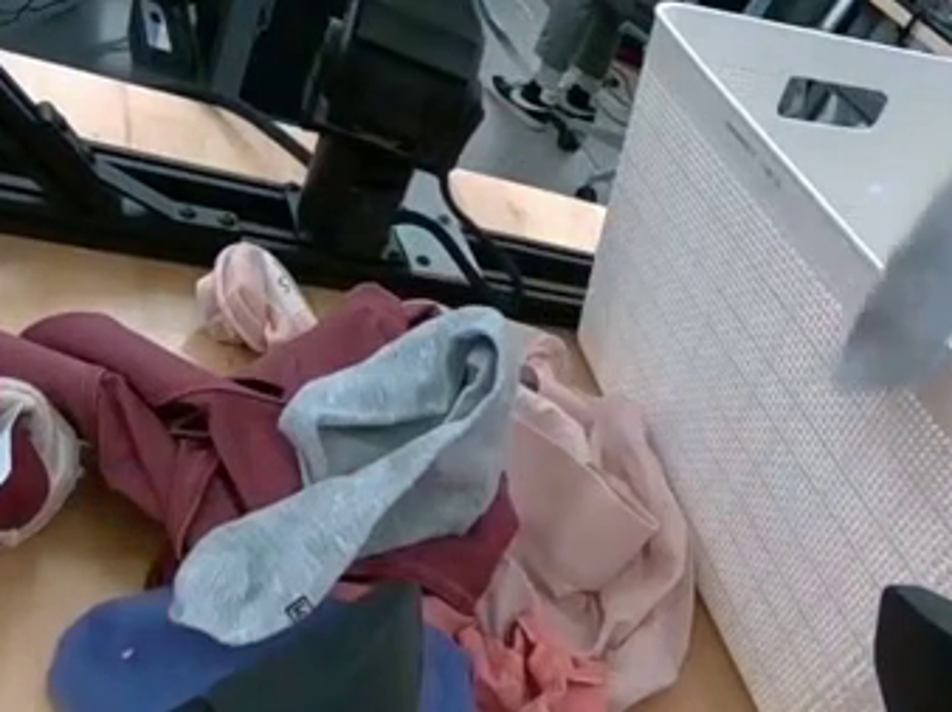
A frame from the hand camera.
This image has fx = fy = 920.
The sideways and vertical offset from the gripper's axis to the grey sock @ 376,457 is 3 inches to the left and 2 inches down.
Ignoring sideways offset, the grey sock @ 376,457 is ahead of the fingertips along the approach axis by 9 inches.
